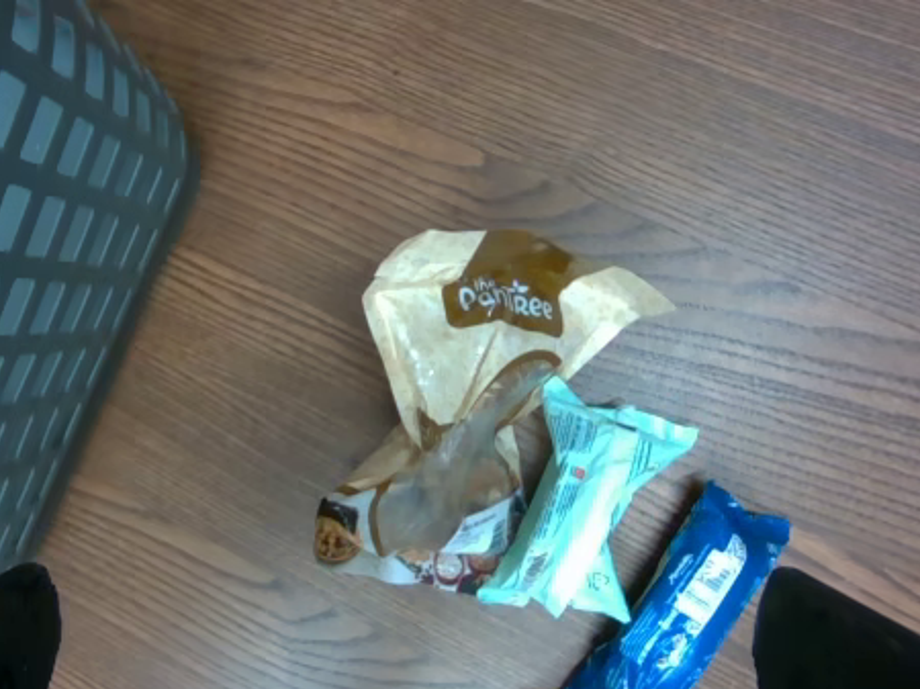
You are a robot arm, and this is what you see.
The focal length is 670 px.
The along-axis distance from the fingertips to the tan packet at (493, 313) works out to 22.2 centimetres.
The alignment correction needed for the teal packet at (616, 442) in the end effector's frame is 10.9 centimetres right and 10.7 centimetres down.
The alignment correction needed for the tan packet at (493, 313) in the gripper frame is 4.4 centimetres right and 4.1 centimetres down.
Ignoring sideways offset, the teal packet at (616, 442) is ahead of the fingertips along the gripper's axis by 21.4 centimetres.
